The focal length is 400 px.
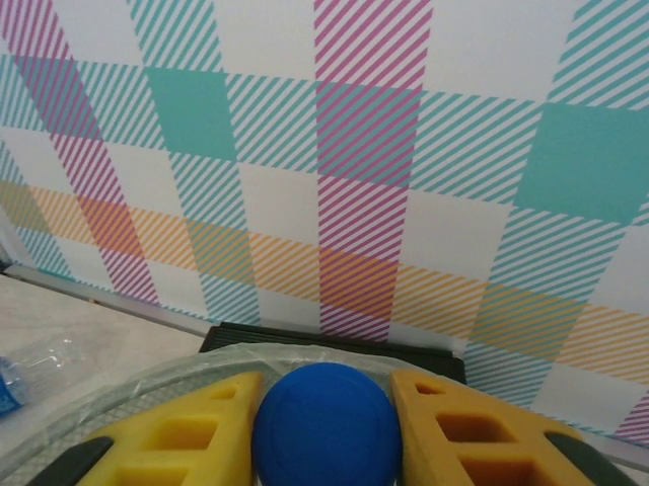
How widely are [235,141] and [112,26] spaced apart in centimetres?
15.0

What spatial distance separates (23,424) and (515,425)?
56.3 cm

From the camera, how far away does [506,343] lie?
424 millimetres

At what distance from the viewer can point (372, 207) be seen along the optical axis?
383 millimetres

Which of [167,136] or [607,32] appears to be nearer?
[607,32]

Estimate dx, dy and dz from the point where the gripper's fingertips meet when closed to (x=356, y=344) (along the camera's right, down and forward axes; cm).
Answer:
(4.0, 7.9, 36.1)

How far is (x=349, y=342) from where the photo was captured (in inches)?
17.93

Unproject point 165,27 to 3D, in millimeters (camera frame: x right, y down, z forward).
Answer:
(-135, -190, 347)

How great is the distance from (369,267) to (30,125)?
444 mm

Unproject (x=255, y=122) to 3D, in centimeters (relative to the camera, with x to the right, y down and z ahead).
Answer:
(-6.0, -11.5, 37.2)

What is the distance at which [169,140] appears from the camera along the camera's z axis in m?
0.420

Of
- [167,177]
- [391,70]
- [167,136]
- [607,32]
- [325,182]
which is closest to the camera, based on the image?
[607,32]

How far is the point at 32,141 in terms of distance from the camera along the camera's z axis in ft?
1.630

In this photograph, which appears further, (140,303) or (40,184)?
(140,303)

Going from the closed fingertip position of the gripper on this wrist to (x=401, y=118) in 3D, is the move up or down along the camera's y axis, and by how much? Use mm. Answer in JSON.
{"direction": "up", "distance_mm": 137}

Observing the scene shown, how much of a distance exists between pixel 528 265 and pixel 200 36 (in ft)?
1.166

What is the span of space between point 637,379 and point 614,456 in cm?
10.9

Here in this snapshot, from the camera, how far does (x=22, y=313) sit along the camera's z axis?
58.9cm

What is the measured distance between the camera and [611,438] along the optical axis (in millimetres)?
449

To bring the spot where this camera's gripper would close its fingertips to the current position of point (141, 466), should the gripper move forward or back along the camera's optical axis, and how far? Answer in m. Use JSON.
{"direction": "back", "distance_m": 0.036}

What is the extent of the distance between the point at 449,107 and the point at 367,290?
21.7 centimetres

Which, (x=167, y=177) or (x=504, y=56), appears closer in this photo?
(x=504, y=56)

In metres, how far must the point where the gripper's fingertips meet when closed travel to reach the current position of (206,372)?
0.105

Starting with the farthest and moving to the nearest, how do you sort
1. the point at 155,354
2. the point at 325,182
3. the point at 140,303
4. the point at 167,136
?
the point at 140,303, the point at 155,354, the point at 167,136, the point at 325,182

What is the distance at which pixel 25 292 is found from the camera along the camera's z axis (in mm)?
625

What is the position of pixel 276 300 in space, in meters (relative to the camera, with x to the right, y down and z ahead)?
(-0.056, 0.072, 0.514)

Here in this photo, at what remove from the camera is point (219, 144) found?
1.317ft
